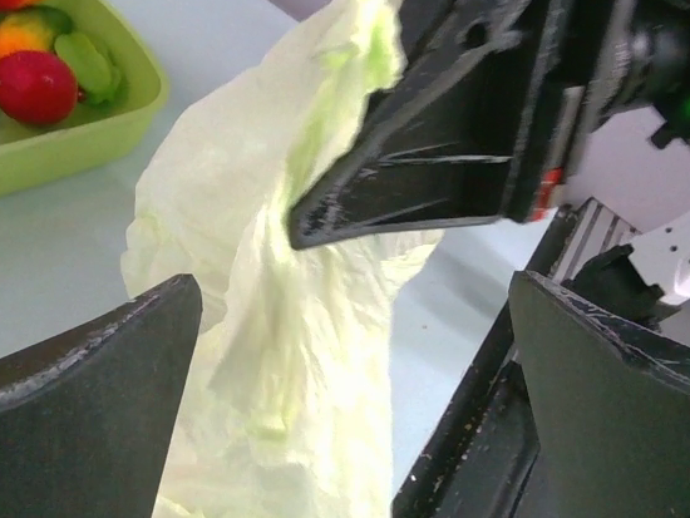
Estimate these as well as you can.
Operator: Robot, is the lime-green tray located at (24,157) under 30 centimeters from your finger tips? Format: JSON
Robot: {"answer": false}
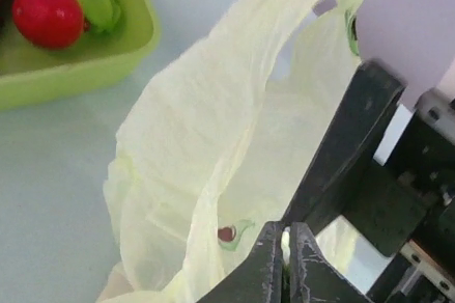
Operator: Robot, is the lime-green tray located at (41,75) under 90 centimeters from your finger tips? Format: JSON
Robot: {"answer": true}
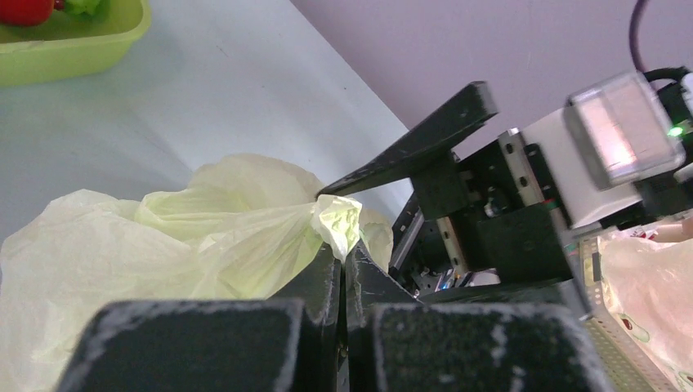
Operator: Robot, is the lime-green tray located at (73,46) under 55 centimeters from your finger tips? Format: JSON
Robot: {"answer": true}
